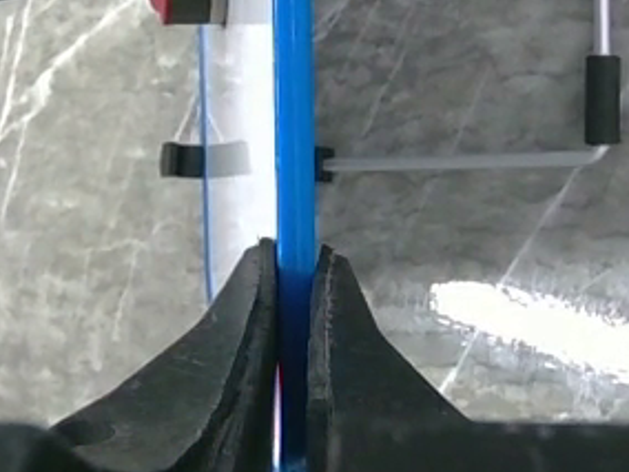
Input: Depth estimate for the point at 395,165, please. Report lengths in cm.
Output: approx. 30.4 centimeters
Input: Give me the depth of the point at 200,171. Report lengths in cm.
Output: approx. 34.2 centimeters
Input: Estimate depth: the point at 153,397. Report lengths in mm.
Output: approx. 87 millimeters
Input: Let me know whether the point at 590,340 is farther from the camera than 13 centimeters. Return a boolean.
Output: true
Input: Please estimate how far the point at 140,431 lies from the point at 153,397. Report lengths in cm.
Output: approx. 0.9 centimeters
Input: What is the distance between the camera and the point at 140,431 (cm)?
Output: approx. 7.7 centimeters
